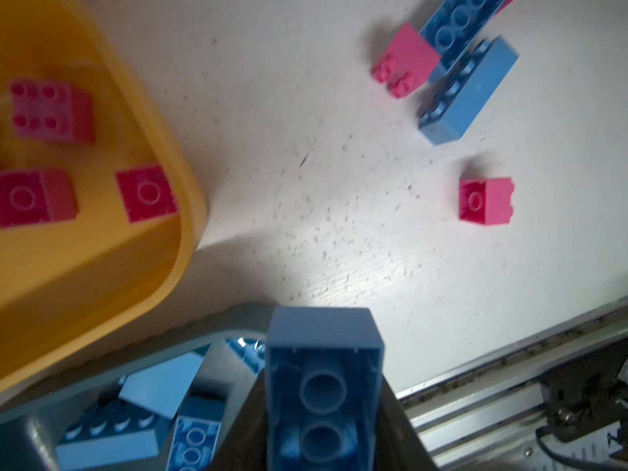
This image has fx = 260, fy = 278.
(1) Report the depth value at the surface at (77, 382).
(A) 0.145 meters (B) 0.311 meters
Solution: A
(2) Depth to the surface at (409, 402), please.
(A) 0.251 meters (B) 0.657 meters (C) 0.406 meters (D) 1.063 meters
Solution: A
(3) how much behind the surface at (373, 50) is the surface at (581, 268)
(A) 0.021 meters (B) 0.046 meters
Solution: B
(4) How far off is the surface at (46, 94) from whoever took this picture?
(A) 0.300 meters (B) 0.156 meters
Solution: B
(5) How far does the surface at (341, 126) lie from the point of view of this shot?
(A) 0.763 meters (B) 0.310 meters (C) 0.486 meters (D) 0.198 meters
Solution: D
